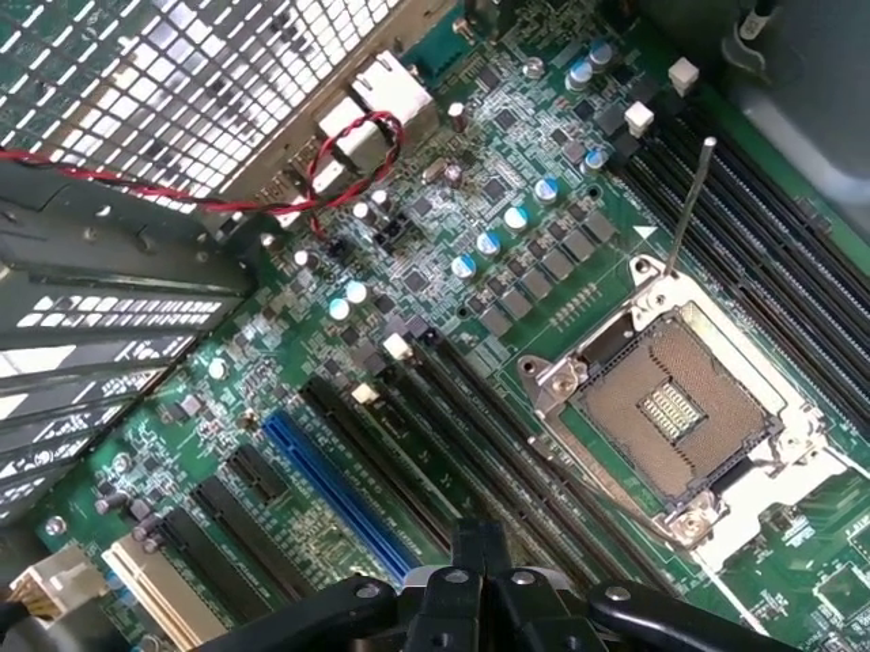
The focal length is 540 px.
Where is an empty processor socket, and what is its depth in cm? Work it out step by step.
Pixel: (676, 408)
Edge pixels: (623, 351), (729, 469)
Apparent size = sqrt((729 - 623)**2 + (469 - 351)**2) = 159 px
Real size ~ 5.8 cm
Distance from the camera = focal length * real size / apparent size = 540 * 5.8 / 159 = 19.7 cm
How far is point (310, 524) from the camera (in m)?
0.22
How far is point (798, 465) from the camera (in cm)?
19.1
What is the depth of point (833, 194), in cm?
18.8
